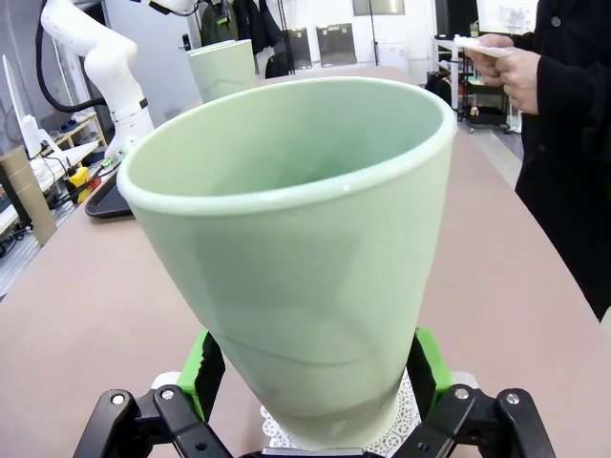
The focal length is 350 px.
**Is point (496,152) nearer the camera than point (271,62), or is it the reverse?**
Point (496,152).

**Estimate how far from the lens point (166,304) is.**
0.265 m.

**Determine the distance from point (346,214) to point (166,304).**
0.246 m.

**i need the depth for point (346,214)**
0.060 m.

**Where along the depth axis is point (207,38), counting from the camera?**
3.435 m.

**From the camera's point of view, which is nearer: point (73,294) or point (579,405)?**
Point (579,405).

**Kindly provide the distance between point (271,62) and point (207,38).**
0.821 m.

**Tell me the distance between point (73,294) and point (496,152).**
2.667 m.

